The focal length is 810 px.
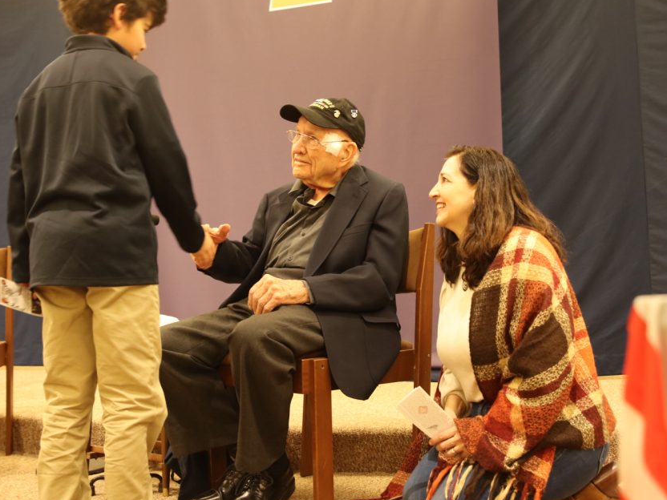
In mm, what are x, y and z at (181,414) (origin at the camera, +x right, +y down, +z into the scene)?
(-436, 474, 2339)

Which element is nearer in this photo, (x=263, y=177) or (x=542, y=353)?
(x=542, y=353)

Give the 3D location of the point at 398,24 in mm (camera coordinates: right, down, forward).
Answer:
(308, -1063, 3790)

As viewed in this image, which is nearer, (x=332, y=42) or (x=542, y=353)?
(x=542, y=353)

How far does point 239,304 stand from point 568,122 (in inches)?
82.5

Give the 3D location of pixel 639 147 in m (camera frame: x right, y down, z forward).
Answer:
(1.46, -0.49, 3.80)

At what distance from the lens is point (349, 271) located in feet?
7.75

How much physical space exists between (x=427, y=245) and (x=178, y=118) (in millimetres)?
2180

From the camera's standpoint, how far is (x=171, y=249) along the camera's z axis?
4.16m

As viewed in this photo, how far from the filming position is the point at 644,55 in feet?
12.5

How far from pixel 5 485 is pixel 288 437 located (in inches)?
39.2

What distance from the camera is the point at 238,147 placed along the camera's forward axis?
13.3 feet

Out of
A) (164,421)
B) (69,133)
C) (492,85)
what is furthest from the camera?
(492,85)

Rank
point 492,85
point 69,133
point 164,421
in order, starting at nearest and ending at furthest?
point 69,133 < point 164,421 < point 492,85

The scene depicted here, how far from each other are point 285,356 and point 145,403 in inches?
17.2

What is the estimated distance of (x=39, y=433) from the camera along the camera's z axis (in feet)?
10.9

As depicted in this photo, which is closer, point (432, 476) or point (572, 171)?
point (432, 476)

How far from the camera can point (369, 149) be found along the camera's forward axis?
3.85 metres

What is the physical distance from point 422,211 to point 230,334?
63.9 inches

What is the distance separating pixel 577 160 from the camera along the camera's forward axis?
387 centimetres

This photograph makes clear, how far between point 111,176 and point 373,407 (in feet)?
5.72

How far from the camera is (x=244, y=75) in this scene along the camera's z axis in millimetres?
4077

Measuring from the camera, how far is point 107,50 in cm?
191
